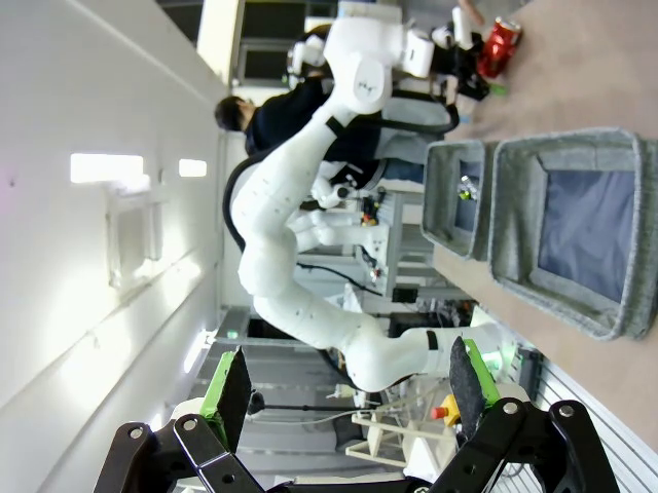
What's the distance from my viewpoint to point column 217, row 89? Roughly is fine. About 537 centimeters.
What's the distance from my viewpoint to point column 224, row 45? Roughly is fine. About 564 centimeters.
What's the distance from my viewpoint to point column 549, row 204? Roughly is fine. About 51 centimeters.
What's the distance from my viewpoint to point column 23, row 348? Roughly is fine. About 144 centimeters.
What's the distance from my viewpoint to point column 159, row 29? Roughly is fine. About 284 centimeters.
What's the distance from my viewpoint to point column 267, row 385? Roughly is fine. About 442 centimeters.
